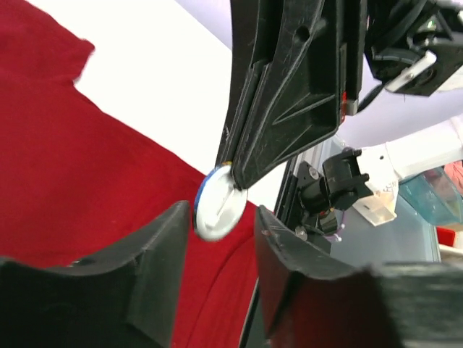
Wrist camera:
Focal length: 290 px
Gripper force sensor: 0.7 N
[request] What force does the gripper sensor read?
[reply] The gripper force sensor reads 0.7 N.
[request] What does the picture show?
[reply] Black robot grippers are seen above a red cloth on a white surface, with a small round white object at the tip of one of them.
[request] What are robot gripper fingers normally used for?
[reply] Grasping and holding objects
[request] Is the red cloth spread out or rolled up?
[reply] Spread out
